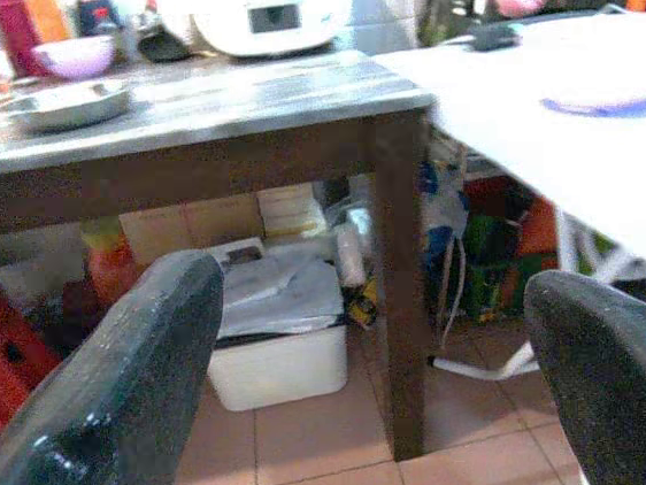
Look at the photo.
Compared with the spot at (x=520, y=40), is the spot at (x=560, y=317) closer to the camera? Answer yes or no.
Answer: yes
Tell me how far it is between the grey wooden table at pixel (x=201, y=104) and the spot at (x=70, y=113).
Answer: 147 millimeters
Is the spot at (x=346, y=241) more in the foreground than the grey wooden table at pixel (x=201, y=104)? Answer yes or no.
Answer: no
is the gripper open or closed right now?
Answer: it's open
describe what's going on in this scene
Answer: it's a cluttered indoor space with a tiled floor and a table with a grey streaked top and dark brown legs, next to a white table on the right. there's a metal dish, a pinkish bowl and a white appliance on the grey top, and a white tub, cardboard and other stuff stored underneath.
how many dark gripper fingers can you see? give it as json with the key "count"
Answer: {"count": 2}
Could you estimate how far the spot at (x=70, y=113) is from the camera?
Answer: 539 millimeters
